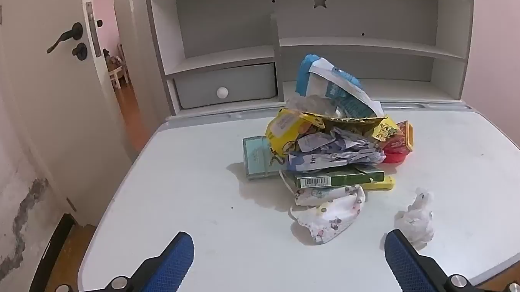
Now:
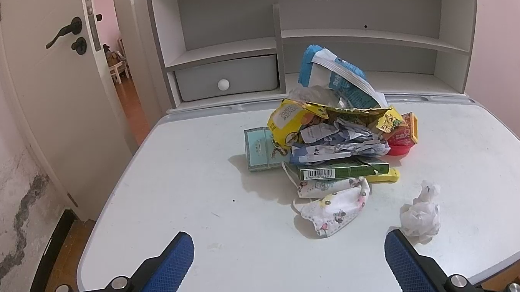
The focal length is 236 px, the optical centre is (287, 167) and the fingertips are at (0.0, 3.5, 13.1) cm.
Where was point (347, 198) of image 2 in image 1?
[343, 206]
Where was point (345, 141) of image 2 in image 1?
[341, 150]
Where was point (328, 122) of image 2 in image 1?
[324, 132]
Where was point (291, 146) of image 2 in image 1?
[288, 154]
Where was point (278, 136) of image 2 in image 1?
[275, 145]
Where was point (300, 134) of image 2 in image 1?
[297, 142]
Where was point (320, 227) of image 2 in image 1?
[316, 234]
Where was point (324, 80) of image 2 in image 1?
[321, 89]
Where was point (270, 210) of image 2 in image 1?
[268, 217]
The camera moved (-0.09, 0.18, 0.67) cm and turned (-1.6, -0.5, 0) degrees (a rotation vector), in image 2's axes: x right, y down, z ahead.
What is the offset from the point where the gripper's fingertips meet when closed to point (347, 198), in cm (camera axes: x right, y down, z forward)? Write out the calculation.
In image 1: (343, 206)
Lens distortion: small
Without the rotation = (343, 206) rotated by (1.6, 0.5, 0) degrees = (345, 199)
Parallax in x = 345 - 347 = -2 px, too small to triangulate
Estimated depth: about 23.5 cm
Right of the camera = (x - centre x) * depth / focal length = (347 - 287) * 23.5 / 236 = 6.0 cm
Down from the camera = (y - centre y) * depth / focal length = (198 - 167) * 23.5 / 236 = 3.1 cm
From the fingertips = (right, down, depth) - fingertips = (6.0, 3.1, 23.5) - (0.0, 3.5, 13.1) = (6.0, -0.4, 10.4) cm
Between the fingers? no
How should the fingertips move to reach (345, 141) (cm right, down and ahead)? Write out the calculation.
In image 1: (341, 150)
Lens distortion: small
Without the rotation = (341, 150) rotated by (1.6, 0.5, 0) degrees = (343, 143)
Parallax in x = 343 - 345 = -2 px, too small to triangulate
Estimated depth: about 26.8 cm
Right of the camera = (x - centre x) * depth / focal length = (345 - 287) * 26.8 / 236 = 6.6 cm
Down from the camera = (y - centre y) * depth / focal length = (141 - 167) * 26.8 / 236 = -3.0 cm
From the fingertips = (right, down, depth) - fingertips = (6.6, -3.0, 26.8) - (0.0, 3.5, 13.1) = (6.6, -6.5, 13.7) cm
Between the fingers? no
